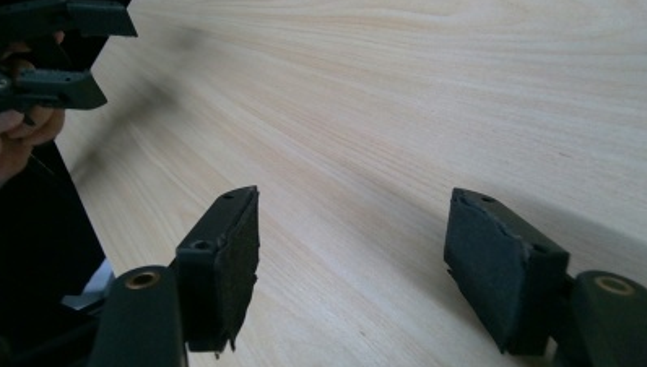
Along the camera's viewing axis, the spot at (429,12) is 16.6 centimeters out.
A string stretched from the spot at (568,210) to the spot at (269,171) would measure 13.5 centimeters.
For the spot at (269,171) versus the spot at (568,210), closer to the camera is the spot at (568,210).
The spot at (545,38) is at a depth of 13.1 centimeters.
